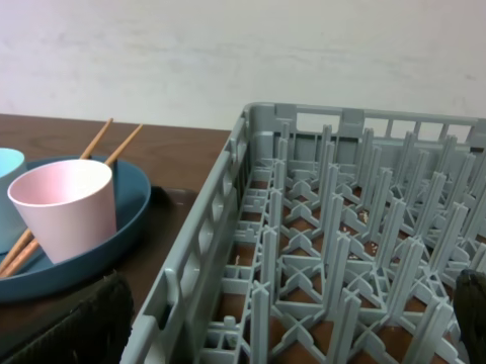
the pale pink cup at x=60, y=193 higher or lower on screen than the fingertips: Higher
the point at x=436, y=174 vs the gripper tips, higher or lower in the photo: Higher
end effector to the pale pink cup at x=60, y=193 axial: 19.7 cm
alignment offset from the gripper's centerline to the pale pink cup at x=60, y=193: Left: 21.1 cm / down: 6.6 cm
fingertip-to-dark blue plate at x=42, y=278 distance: 24.5 cm
